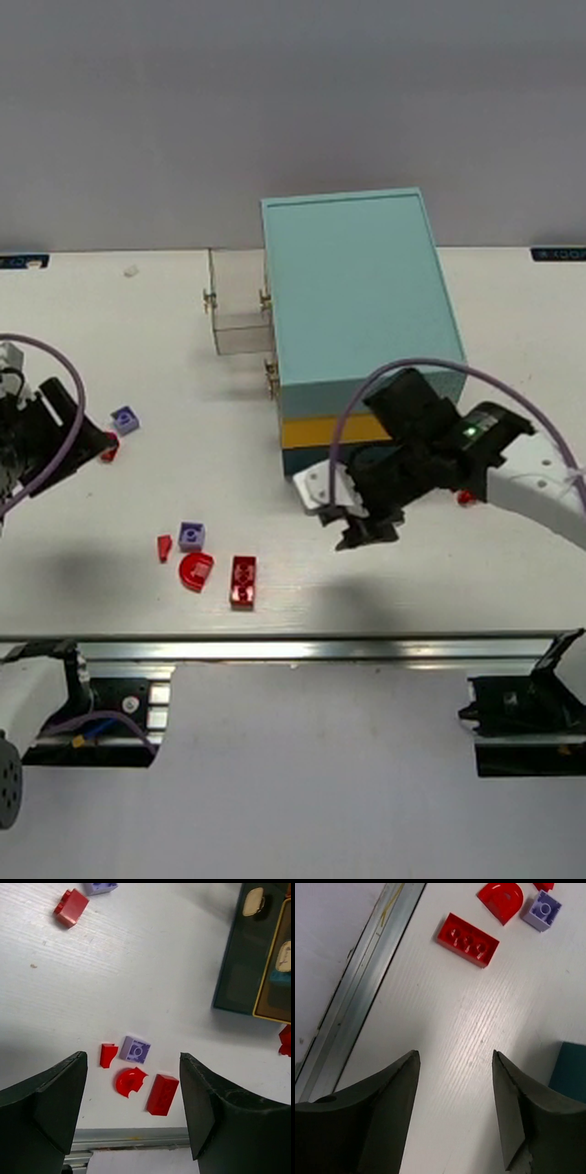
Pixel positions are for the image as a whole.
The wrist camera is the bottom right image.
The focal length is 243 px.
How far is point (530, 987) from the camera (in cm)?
30.6
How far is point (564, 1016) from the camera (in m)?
0.316
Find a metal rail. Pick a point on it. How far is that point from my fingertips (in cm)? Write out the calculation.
Where the fingertips would meet: at (455, 1056), depth ≈ 14.9 cm
Metal rail: at (360, 982), depth ≈ 27.1 cm
Ahead = object depth - fingertip depth = 27.1 - 14.9 = 12.2 cm
Right of the fingertips ≈ -11.3 cm
Down from the fingertips ≈ -6.9 cm
Distance = √(ahead² + right² + down²) = √(12.2² + (-11.3)² + (-6.9)²) = 18.0 cm
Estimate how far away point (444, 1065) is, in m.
0.292
